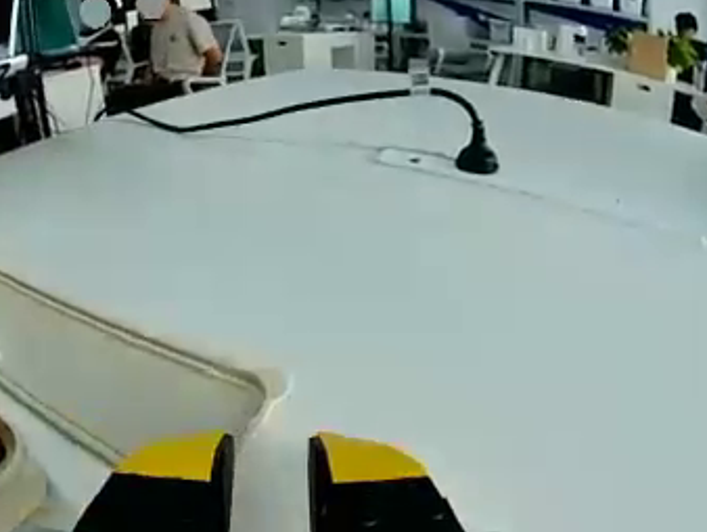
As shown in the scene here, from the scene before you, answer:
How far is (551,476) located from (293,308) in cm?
12.9

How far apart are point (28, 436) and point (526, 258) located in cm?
25.4

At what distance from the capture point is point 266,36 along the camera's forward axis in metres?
3.12

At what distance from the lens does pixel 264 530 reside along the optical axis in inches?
4.19

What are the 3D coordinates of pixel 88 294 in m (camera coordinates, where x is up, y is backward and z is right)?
(-0.016, -0.196, -0.134)

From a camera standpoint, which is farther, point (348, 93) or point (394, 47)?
point (394, 47)

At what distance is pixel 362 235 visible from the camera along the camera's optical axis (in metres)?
0.26

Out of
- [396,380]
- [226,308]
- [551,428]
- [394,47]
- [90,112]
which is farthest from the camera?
[394,47]

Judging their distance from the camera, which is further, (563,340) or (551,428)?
(563,340)

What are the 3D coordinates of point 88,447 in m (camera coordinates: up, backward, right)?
(-0.064, -0.120, -0.086)

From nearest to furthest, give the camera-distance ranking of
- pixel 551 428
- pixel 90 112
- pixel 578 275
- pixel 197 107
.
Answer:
1. pixel 551 428
2. pixel 578 275
3. pixel 197 107
4. pixel 90 112

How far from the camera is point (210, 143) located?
1.388 ft

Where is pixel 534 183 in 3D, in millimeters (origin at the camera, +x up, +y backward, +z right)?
(65, -343, 153)

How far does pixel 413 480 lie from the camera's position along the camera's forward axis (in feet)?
0.28

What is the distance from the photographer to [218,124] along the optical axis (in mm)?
452

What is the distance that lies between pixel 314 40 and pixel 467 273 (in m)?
3.42

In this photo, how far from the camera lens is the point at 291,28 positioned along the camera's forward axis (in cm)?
384.3

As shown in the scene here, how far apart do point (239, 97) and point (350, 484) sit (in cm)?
67.3

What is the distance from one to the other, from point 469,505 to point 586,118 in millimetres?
676

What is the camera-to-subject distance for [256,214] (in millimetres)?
279

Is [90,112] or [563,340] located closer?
[563,340]

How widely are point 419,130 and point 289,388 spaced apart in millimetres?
383

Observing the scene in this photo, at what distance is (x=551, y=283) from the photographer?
0.718 ft
